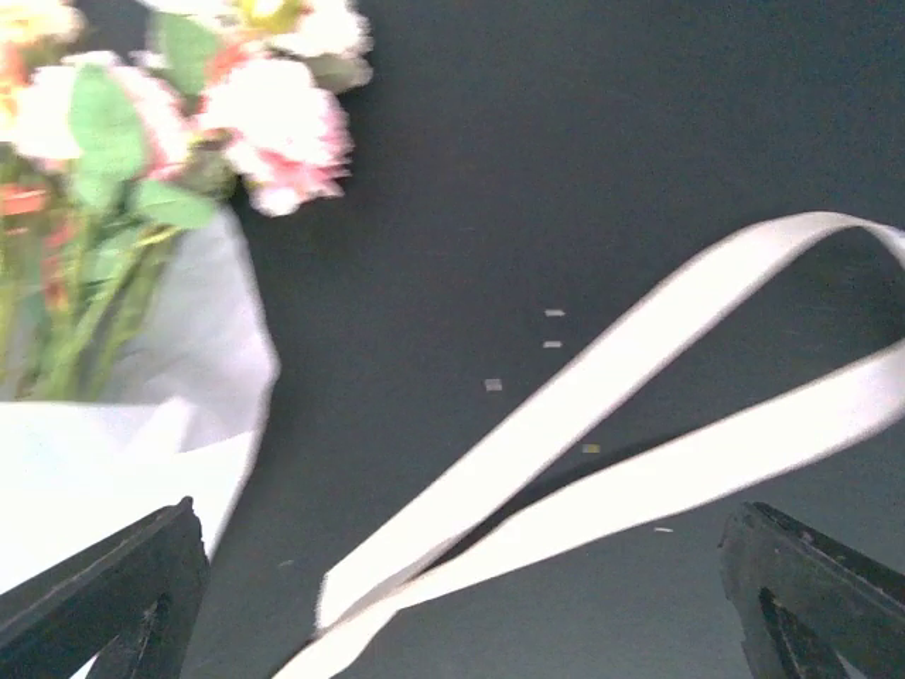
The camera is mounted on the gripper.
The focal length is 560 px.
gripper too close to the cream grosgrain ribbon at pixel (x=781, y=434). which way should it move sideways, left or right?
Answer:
Left
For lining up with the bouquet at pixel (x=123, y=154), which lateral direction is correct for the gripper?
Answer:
Left
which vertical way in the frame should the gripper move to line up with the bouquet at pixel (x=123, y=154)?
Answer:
Up
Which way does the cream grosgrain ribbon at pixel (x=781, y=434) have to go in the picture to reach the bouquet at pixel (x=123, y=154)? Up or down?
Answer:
Up
